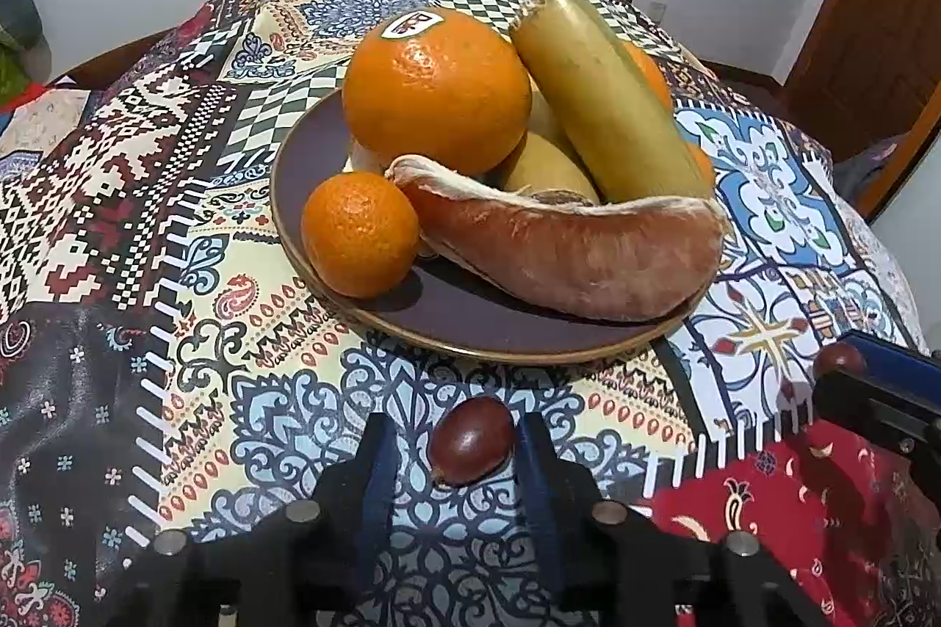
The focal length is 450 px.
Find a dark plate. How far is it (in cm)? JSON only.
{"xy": [480, 332], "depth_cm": 13.6}
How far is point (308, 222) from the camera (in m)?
0.120
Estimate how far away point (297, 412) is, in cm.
12.5
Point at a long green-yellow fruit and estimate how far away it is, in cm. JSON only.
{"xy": [604, 89], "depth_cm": 12.9}
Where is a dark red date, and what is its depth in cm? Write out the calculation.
Location: (472, 438)
Edges: (429, 464), (512, 418)
Size in pixels = sqrt((512 - 429)**2 + (464 - 418)**2) = 95 px
Physical size ~ 2.6 cm
Depth = focal length * physical size / size in pixels = 450 * 2.6 / 95 = 12.3 cm
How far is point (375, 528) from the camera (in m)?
0.080
